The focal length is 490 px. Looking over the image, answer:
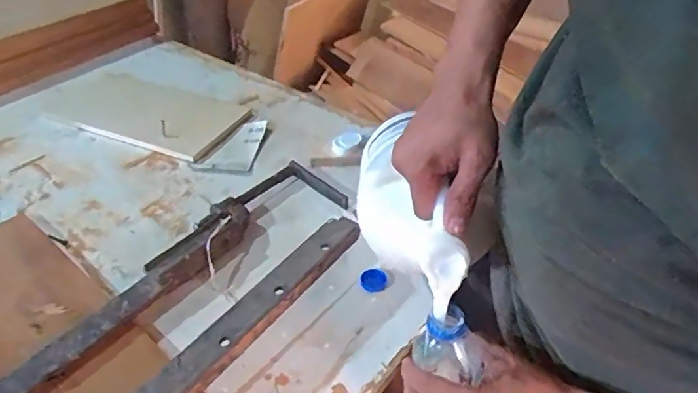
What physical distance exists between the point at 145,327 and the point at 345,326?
21.9 centimetres

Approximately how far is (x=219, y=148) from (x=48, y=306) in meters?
0.335

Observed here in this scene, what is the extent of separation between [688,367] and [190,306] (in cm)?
47.6

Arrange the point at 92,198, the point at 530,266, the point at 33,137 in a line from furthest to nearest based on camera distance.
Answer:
the point at 33,137
the point at 92,198
the point at 530,266

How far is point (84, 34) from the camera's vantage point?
1046 mm

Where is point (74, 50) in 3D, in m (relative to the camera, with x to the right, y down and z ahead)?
(-0.582, -0.309, 1.045)

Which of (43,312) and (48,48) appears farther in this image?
(48,48)

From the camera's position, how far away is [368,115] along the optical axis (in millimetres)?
1538

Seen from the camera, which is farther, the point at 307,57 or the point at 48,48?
the point at 307,57

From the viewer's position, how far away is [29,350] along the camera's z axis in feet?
1.695

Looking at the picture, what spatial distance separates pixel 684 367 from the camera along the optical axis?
0.926 ft

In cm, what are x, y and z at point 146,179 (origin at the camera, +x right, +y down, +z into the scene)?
(-30.7, -2.6, 74.8)

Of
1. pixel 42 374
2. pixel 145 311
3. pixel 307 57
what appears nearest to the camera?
pixel 42 374

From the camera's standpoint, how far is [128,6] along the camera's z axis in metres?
1.111

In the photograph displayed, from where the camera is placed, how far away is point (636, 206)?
9.65 inches

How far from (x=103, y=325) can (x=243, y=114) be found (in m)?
0.451

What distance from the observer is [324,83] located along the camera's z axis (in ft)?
5.544

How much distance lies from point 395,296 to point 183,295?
247mm

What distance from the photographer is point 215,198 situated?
0.717 metres

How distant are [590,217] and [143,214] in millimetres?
585

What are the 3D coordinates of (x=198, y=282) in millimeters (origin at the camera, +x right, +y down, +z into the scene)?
(-178, 102, 582)

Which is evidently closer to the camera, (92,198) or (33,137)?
(92,198)

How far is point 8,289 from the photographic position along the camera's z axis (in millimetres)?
591
